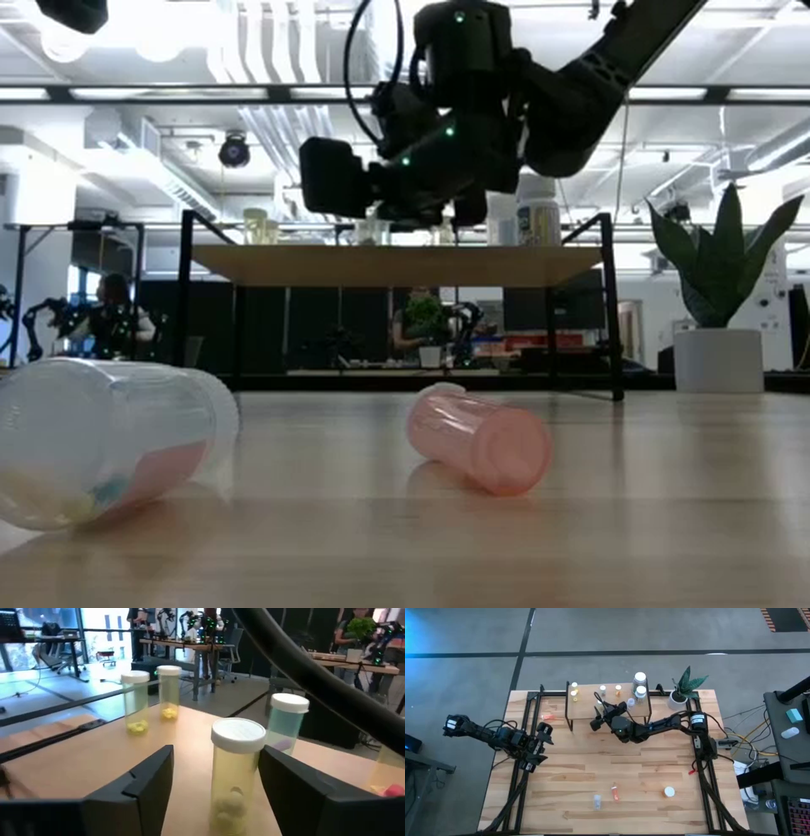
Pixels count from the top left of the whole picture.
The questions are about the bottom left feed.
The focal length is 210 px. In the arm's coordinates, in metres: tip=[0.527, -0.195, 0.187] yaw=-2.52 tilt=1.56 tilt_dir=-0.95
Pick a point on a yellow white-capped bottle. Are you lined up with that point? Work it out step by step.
Yellow white-capped bottle: at (235, 774)
Spot straight below the gripper: (221, 755)
Offset right in the image ≈ 0.007 m
Offset up in the image ≈ -0.009 m
Image right, in the arm's axes = (cos(yaw), sin(yaw)) = (cos(-2.52), sin(-2.52)) = (-0.813, -0.582)
Image up, in the arm's axes = (-sin(yaw), cos(yaw)) = (0.582, -0.813)
Move = offset right · image right + offset up · image up = 0.007 · (-0.813, -0.582) + (-0.009) · (0.582, -0.813) = (-0.011, 0.003) m
Goal = tip + move = (0.527, -0.195) + (-0.011, 0.003) = (0.516, -0.192) m
Length of the move = √((-0.011)² + 0.003²) = 0.011 m
Lined up (within 0.02 m)? 0.011 < 0.02, so yes
